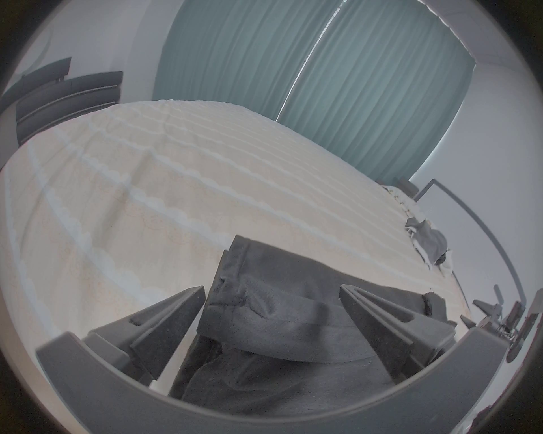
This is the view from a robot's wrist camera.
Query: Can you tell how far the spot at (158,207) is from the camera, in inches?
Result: 5 in
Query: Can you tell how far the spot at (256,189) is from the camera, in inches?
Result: 9 in
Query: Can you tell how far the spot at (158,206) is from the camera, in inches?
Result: 5 in
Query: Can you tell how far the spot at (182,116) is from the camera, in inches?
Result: 14 in
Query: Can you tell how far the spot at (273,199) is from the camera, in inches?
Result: 9 in
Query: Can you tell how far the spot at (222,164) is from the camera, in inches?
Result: 9 in
